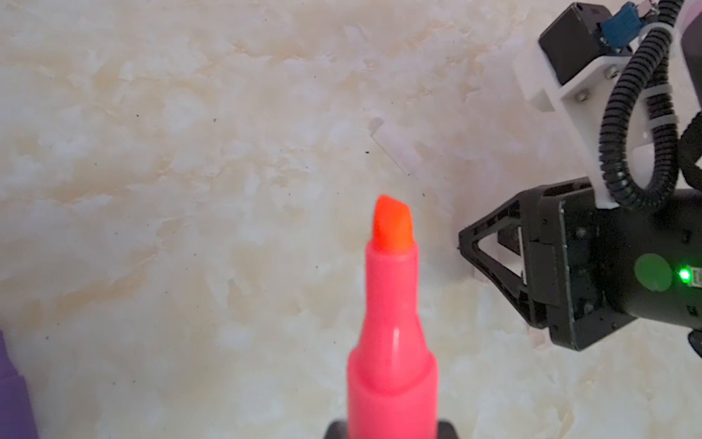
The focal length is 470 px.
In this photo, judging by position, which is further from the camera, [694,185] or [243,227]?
[243,227]

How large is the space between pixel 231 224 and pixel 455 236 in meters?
0.14

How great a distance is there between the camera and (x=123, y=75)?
275 mm

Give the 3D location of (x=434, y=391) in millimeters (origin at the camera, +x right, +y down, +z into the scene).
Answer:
(13, 24, 74)

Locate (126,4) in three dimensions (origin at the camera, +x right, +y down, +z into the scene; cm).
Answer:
(-13.5, -12.3, 29.1)

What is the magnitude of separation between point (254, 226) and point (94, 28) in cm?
14.2

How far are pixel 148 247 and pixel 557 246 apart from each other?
197 mm

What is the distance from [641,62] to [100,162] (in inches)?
10.28

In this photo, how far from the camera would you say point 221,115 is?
0.29 m

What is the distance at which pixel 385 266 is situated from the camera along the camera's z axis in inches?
2.78

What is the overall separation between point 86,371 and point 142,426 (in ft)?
0.11

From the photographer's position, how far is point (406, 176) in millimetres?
320

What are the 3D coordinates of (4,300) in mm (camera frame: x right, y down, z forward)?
(-149, 31, 221)

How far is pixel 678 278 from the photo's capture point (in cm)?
18.3

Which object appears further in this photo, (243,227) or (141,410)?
(243,227)

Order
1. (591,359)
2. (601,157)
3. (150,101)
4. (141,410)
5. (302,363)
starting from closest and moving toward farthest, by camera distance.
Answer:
(601,157), (141,410), (302,363), (150,101), (591,359)

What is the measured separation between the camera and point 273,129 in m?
0.30

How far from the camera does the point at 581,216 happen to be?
0.674 ft

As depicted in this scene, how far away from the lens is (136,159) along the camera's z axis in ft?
0.86

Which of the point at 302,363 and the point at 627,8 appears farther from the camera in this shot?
the point at 302,363

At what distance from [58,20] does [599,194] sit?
0.988 ft

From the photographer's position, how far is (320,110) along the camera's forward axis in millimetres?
313

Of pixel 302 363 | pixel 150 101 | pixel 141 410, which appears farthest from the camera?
pixel 150 101
